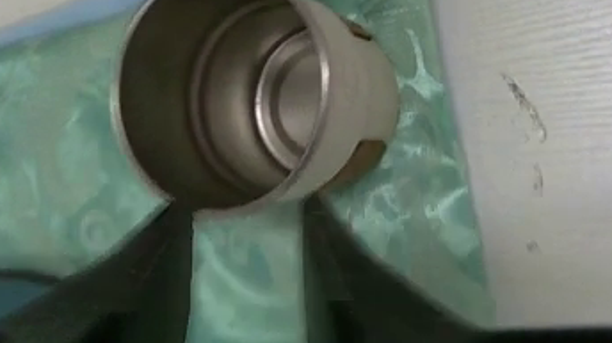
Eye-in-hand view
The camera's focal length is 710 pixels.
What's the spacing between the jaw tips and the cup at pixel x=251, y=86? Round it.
about 13 cm
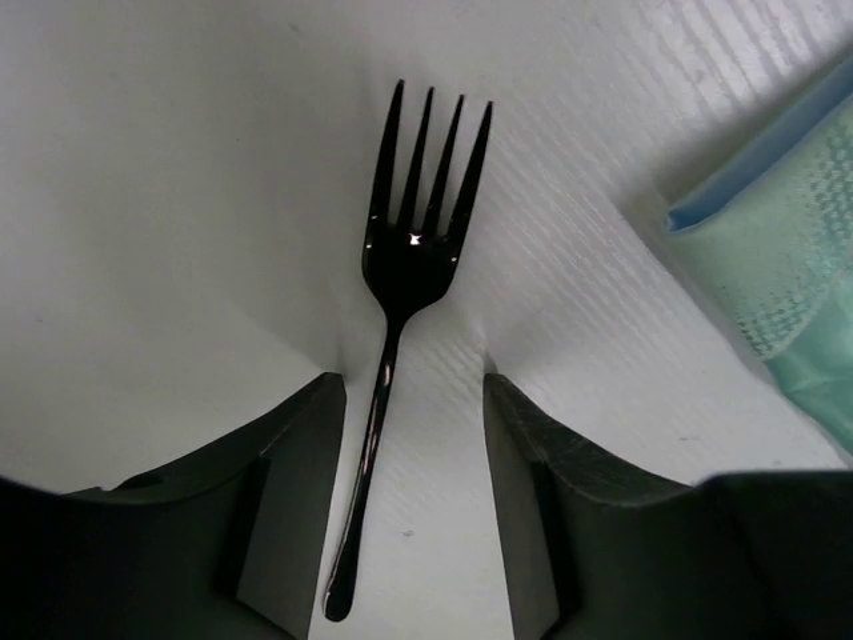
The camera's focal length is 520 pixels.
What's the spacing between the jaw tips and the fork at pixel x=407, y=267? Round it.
about 4 cm
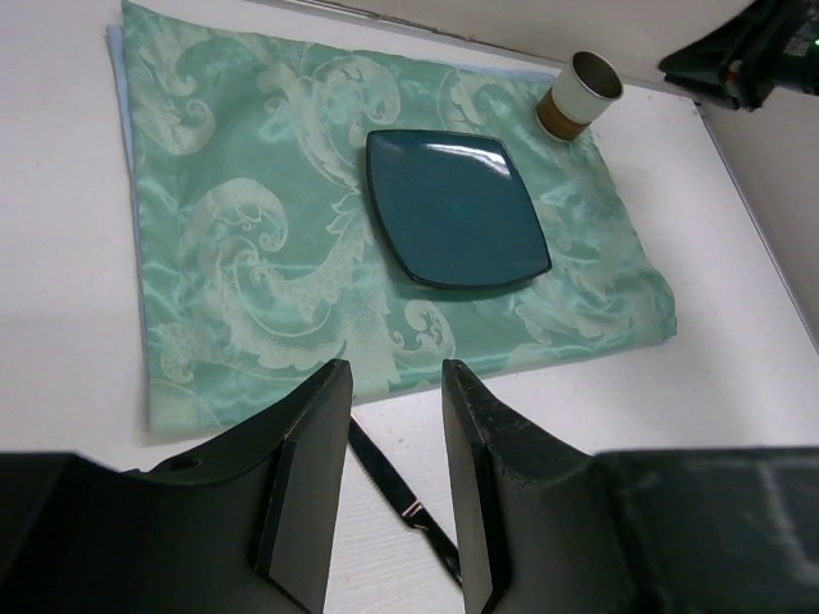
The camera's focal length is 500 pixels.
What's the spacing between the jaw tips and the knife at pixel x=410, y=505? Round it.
about 27 cm
